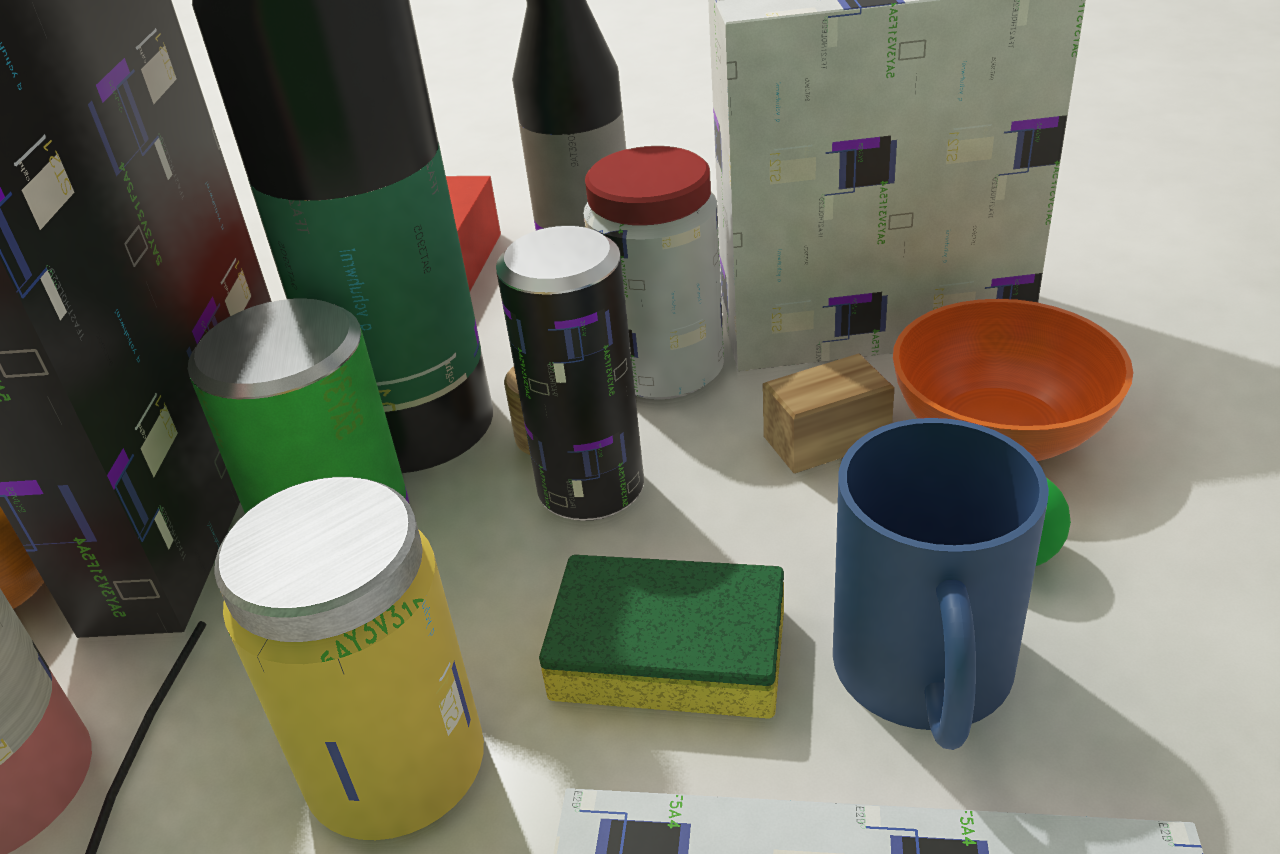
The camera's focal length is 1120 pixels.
Query: Looking at this photo, what's the depth of the sponge at (666, 635)? No need to be exact.
Result: 44 centimetres
Query: Find which of the can at (293, 399) and the mug at (923, 580) lies farther from the camera.
Result: the can
Query: What's the distance between the mug at (923, 580) and the can at (293, 399)? No need to be exact.
Result: 26 centimetres
